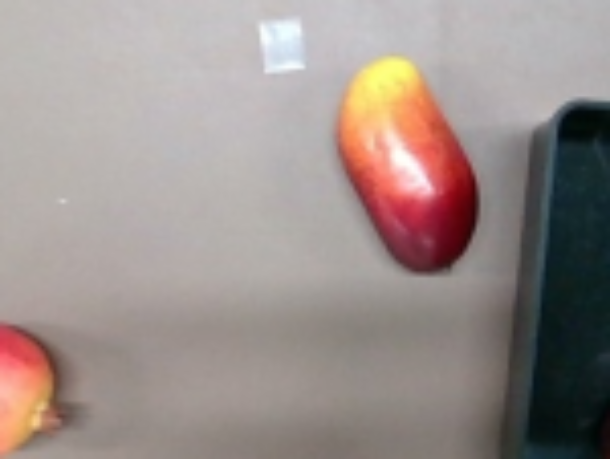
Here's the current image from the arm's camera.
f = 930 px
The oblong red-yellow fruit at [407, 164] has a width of 0.062 m.
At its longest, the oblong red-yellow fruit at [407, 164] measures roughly 0.116 m.
